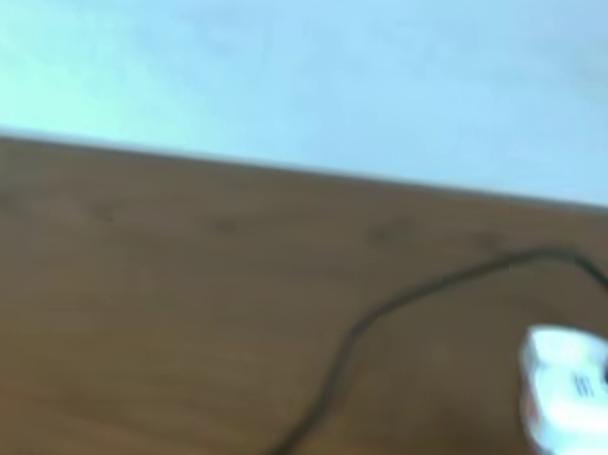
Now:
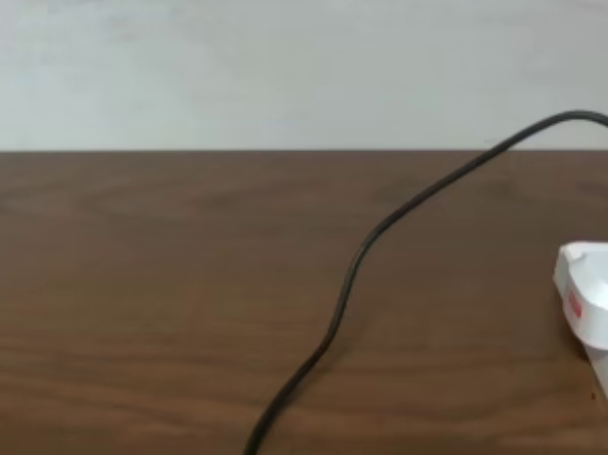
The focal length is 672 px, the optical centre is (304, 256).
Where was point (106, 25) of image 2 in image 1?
[131, 34]
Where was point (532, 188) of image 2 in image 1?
[520, 243]
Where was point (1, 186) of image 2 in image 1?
[18, 179]
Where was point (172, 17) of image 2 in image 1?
[196, 34]
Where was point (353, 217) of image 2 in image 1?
[350, 258]
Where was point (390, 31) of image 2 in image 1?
[407, 74]
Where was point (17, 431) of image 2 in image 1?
out of view
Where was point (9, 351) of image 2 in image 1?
[28, 378]
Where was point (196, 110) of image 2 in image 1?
[212, 121]
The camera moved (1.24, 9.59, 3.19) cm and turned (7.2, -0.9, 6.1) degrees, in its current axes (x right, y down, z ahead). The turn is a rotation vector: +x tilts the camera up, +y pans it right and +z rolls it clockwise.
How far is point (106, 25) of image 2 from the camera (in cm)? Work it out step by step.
Same point in image 1: (131, 34)
Lens distortion: small
Corrected for the turn = (131, 34) rotated by (-7.2, 0.9, -6.1) degrees = (130, 143)
Parallax in y = 143 - 25 = 118 px
Pixels from centre = 143 - 256 = -113 px
Depth = (focal length * move down - pixels from centre * move ahead) / parallax = (672 * 9.59 - (-113) * 3.19) / 118 = (6444.48 - (-360.47)) / 118 = 6804.95 / 118 = 57.7 cm
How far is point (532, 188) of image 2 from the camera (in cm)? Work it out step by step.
Same point in image 1: (520, 243)
Lens distortion: small
Corrected for the turn = (520, 243) rotated by (-7.2, 0.9, -6.1) degrees = (534, 304)
Parallax in y = 304 - 188 = 116 px
Pixels from centre = 304 - 256 = 48 px
Depth = (focal length * move down - pixels from centre * move ahead) / parallax = (672 * 9.59 - 48 * 3.19) / 116 = (6444.48 - 153.12) / 116 = 6291.36 / 116 = 54.2 cm
